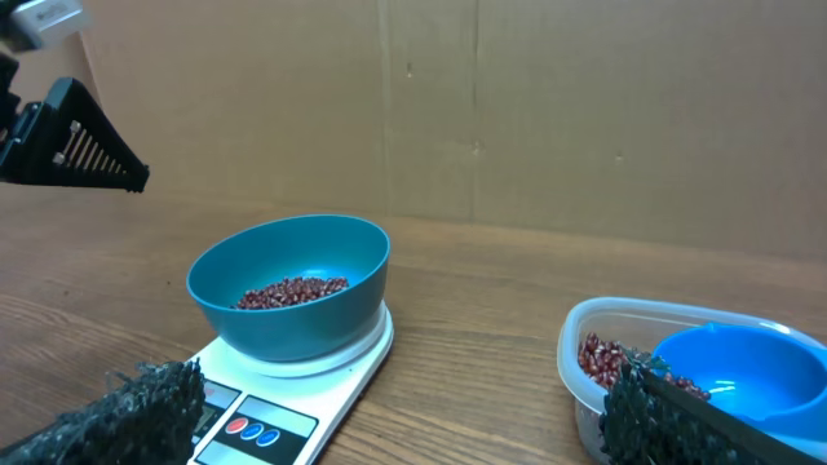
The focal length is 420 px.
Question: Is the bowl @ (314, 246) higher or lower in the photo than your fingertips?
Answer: In the photo, the bowl @ (314, 246) appears higher than the fingertips.

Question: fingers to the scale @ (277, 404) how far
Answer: It's 257 millimeters.

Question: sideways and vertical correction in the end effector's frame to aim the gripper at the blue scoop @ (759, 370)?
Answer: Shift 230 millimeters right and 127 millimeters down.

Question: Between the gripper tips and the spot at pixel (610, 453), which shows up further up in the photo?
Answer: The gripper tips are further up in the photo.

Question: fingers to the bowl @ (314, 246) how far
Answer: It's 355 millimeters.

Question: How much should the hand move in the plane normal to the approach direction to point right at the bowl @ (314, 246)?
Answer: It's 101 millimeters left and 124 millimeters down.

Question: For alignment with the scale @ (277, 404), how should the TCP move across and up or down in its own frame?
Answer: Go 100 millimeters left and 177 millimeters down.

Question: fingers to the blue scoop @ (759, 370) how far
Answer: It's 299 millimeters.

